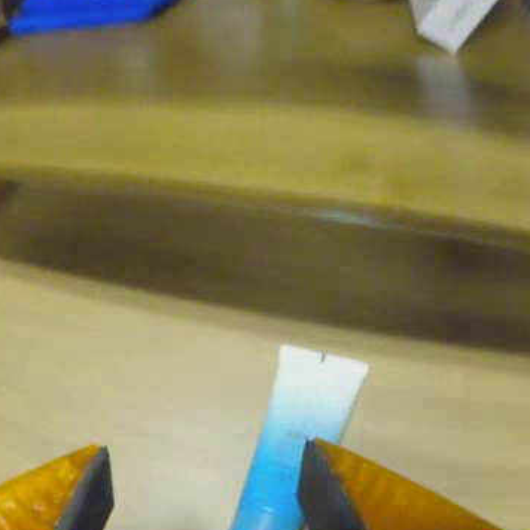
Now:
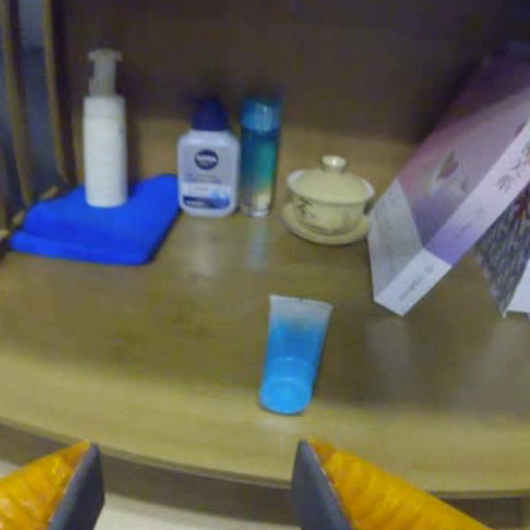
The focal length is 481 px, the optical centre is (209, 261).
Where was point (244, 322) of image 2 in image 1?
[273, 60]
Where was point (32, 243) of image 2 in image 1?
[30, 23]
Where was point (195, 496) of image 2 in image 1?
[218, 282]
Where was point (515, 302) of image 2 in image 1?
out of view
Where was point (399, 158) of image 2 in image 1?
out of view
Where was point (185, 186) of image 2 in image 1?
out of view
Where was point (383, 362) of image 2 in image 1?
[441, 89]
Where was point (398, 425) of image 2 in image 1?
[470, 145]
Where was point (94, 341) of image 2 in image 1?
[85, 84]
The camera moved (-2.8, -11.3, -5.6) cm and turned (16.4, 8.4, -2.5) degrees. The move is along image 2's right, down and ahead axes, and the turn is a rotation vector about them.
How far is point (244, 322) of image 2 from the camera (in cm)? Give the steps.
Match in image 1: (273, 60)
Lens distortion: too large to triangulate
Depth by eye ≈ 35.1 cm
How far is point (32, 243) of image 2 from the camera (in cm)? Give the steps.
Match in image 1: (30, 23)
Lens distortion: too large to triangulate
Depth by eye ≈ 42.0 cm
